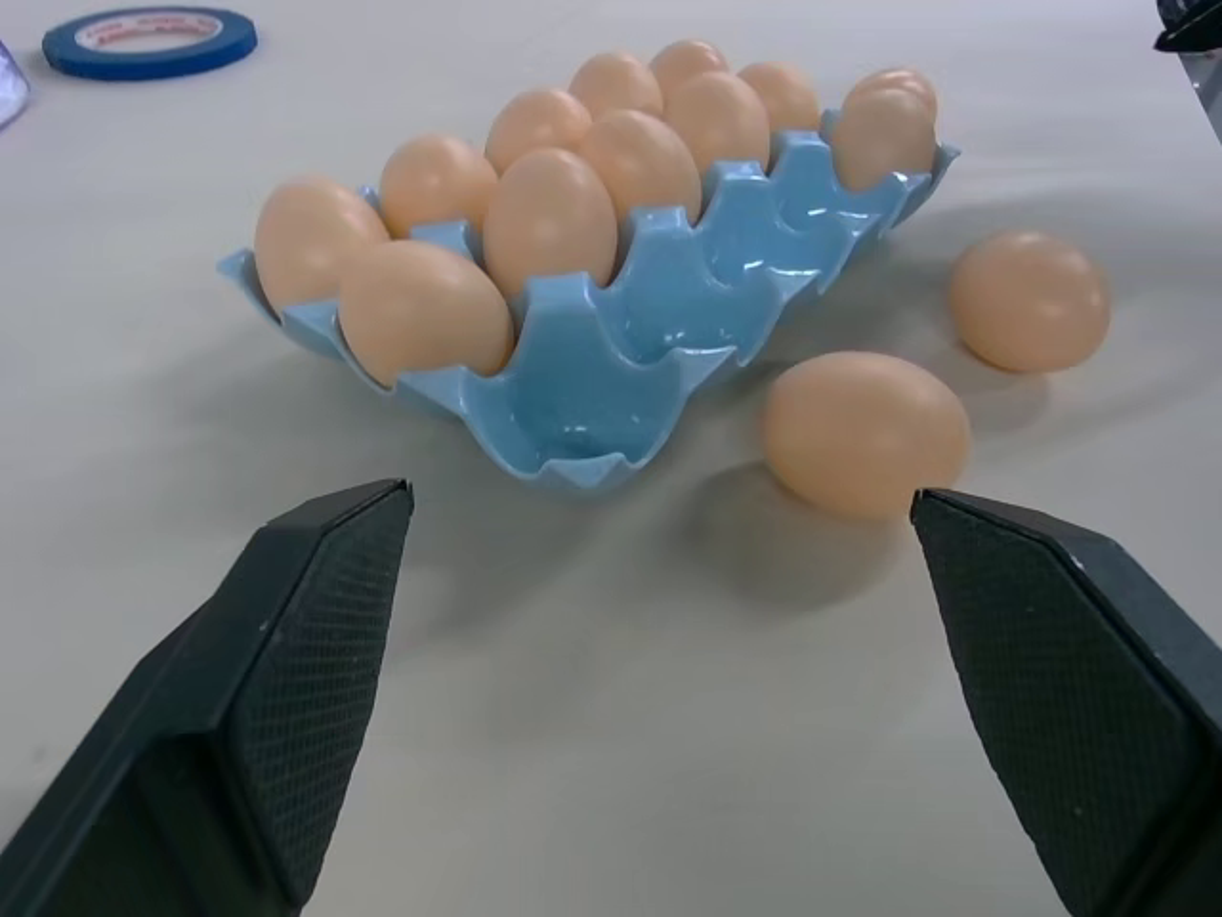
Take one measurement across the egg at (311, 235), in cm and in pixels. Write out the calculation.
Real size: about 3.7 cm
Edge pixels: (262, 289), (353, 191)
Size in the image = sqrt((353 - 262)^2 + (289 - 191)^2) = 134 px
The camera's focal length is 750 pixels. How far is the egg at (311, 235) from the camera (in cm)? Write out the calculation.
Depth = focal length * real size / size in the image = 750 * 3.7 / 134 = 20.7 cm
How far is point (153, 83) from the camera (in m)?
0.43
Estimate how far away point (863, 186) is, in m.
0.26
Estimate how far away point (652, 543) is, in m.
0.19
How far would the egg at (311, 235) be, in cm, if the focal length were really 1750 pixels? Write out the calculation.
Depth = focal length * real size / size in the image = 1750 * 3.7 / 134 = 48.3 cm
